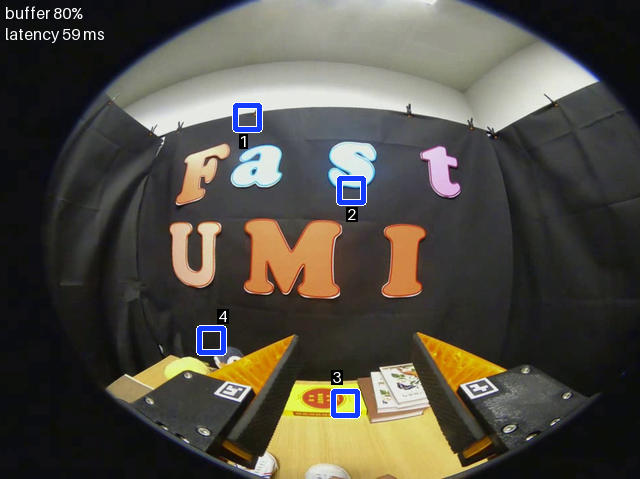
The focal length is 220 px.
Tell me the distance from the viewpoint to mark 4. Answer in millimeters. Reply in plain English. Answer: It's roughly 791 mm from the lens.
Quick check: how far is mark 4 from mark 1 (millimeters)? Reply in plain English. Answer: About 1242 mm, straight-line.
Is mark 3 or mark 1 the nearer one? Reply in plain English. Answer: Mark 3 is closer to the camera.
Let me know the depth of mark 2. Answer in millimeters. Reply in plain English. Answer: Its depth is about 809 mm.
